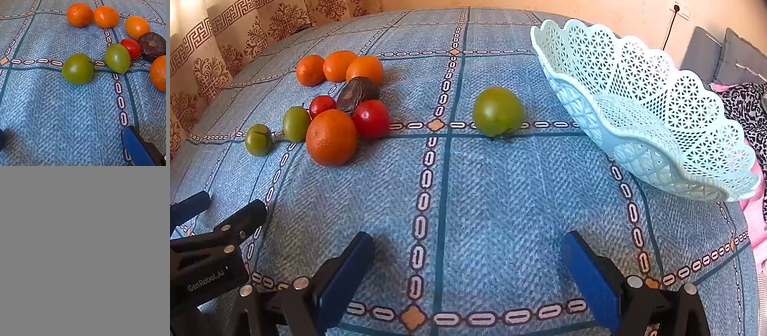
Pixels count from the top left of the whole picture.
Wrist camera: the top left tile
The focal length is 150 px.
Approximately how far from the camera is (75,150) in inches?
4.02

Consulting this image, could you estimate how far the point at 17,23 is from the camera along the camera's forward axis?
20.9 centimetres

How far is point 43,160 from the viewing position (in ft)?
0.308

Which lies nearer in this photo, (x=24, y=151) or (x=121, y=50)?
(x=24, y=151)

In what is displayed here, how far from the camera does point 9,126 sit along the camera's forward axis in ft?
0.348

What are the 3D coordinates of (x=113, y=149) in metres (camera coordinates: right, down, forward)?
(0.026, 0.052, 0.105)

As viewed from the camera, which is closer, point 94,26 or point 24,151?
point 24,151

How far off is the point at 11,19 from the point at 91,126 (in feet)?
0.742

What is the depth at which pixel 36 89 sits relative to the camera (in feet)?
0.424

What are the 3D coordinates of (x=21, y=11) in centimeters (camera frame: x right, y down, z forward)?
(-11.2, -13.9, 23.4)

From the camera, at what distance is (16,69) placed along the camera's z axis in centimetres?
14.3

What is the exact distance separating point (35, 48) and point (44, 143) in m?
0.114

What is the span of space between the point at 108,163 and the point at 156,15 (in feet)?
0.964

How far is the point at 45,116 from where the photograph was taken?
0.116 metres

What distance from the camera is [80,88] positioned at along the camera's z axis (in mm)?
137

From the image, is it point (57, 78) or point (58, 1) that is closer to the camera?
point (57, 78)

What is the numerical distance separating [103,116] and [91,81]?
3.9cm
